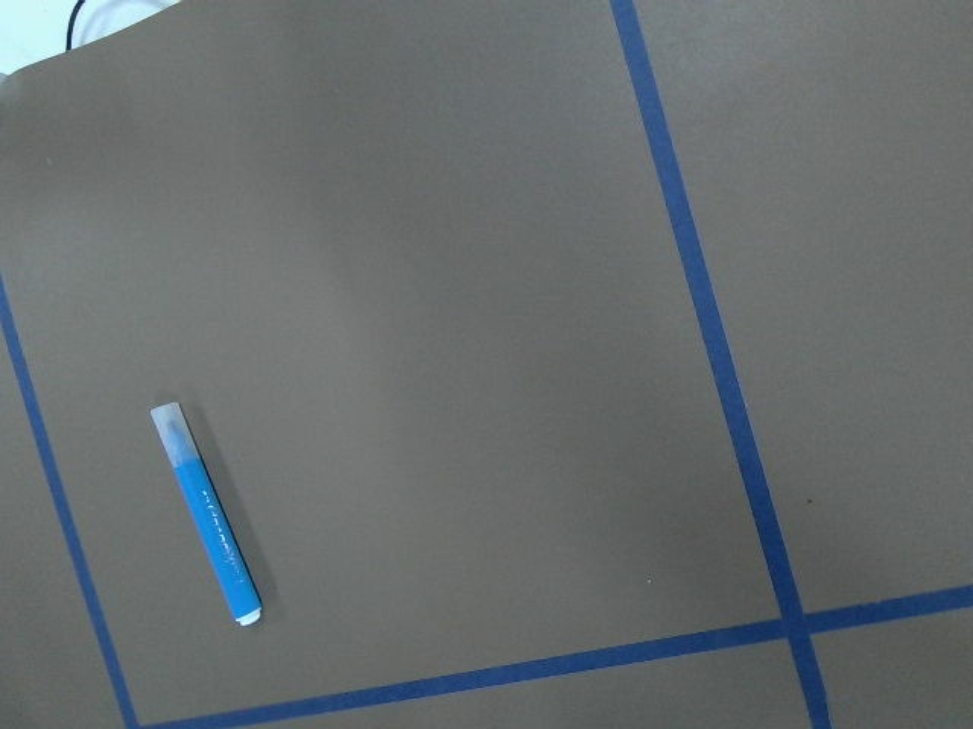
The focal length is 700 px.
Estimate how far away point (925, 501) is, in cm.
31.5
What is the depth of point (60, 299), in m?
0.423
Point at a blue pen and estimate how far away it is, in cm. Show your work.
Position in the image: (215, 530)
Edge pixels: (163, 406), (252, 622)
Apparent size = sqrt((252 - 163)**2 + (622 - 406)**2) = 234 px
True size ~ 13.3 cm
Distance = focal length * true size / apparent size = 700 * 13.3 / 234 = 39.8 cm
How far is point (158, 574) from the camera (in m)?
0.421
